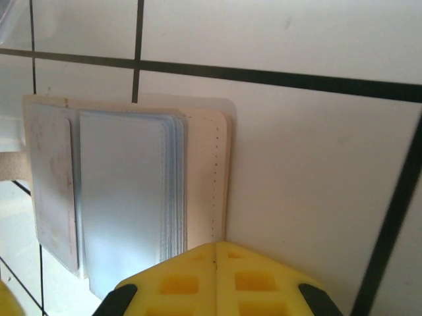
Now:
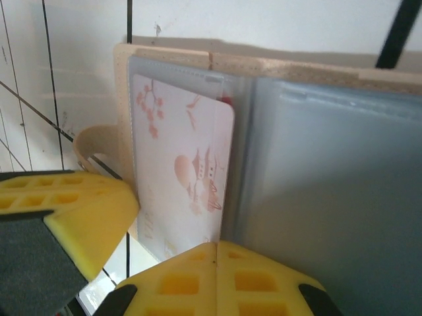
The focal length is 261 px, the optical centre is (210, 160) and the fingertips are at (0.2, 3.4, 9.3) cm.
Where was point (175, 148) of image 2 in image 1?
[49, 154]
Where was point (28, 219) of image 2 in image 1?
out of view
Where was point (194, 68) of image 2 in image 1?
[58, 107]
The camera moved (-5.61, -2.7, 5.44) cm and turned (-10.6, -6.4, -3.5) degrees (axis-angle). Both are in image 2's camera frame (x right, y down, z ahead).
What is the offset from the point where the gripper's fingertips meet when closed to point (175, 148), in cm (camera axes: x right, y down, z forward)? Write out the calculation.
Match in image 1: (49, 154)
Lens distortion: small
Corrected for the turn = (49, 154) rotated by (10.6, 6.4, 3.5) degrees = (86, 98)
Parallax in x = 86 − 175 = -89 px
Pixels from centre = 86 − 210 = -124 px
Depth = (focal length × move right − pixels from centre × move ahead) ÷ parallax = (261 × (-5.61) − (-124) × 5.44) ÷ (-89) = (-1464.21 − (-674.56)) ÷ (-89) = -789.65 ÷ (-89) = 8.9 cm
Right of the camera = (x − centre x) × depth ÷ focal length = (175 − 210) × 8.9 ÷ 261 = -1.2 cm
Down from the camera = (y − centre y) × depth ÷ focal length = (148 − 160) × 8.9 ÷ 261 = -0.4 cm
From the fingertips = (right, down, depth) − fingertips = (-1.2, -0.4, 8.9) − (0.2, 3.4, 9.3) = (-1.4, -3.8, -0.4) cm
Is that point where the fingertips would close? no
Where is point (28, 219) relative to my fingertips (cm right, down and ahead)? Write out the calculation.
Match in image 1: out of view, so can't triangulate
Estimated depth ≈ 9.3 cm
Right of the camera = (x − centre x) × depth ÷ focal length = (28 − 210) × 9.3 ÷ 261 = -6.5 cm
Down from the camera = (y − centre y) × depth ÷ focal length = (219 − 160) × 9.3 ÷ 261 = 2.1 cm
From the fingertips = (right, down, depth) − fingertips = (-6.5, 2.1, 9.3) − (0.2, 3.4, 9.3) = (-6.7, -1.3, 0.0) cm
Is that point where the fingertips would close? no
